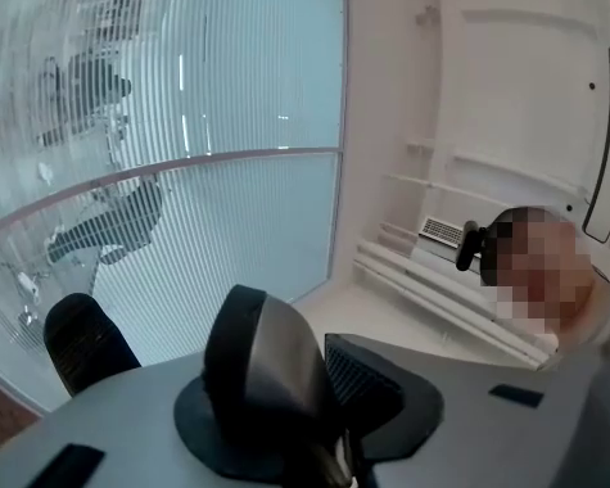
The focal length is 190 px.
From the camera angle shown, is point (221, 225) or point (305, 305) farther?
point (305, 305)

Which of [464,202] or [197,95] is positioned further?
[464,202]

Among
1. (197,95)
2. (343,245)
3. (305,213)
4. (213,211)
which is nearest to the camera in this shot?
(197,95)

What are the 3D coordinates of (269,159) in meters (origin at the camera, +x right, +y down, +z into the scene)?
(-0.182, -0.428, 0.929)

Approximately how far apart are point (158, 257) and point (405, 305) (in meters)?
2.204

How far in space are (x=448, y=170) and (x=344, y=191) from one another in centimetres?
116.3

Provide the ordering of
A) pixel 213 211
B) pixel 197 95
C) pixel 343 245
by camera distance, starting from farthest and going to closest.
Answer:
pixel 343 245
pixel 213 211
pixel 197 95

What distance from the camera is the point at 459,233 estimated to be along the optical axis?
135.2 cm

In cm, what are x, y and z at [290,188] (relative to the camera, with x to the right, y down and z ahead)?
(-8.2, -32.5, 109.9)

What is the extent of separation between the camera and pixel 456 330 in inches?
63.85

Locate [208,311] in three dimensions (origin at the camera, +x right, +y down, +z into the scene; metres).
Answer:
(-0.556, 0.392, 1.026)

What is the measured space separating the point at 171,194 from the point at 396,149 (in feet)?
6.468

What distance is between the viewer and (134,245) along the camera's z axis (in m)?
0.640

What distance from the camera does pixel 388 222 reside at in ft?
7.188

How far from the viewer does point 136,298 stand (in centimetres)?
70.8

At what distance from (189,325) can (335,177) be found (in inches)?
52.51

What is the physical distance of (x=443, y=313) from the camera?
1.439 m

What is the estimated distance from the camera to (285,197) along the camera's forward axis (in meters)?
1.100

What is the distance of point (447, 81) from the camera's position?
1236 millimetres

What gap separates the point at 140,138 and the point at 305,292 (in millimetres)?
1486

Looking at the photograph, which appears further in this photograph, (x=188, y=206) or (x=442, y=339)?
(x=442, y=339)

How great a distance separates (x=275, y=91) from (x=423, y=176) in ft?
5.842

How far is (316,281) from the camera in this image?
1.691 meters
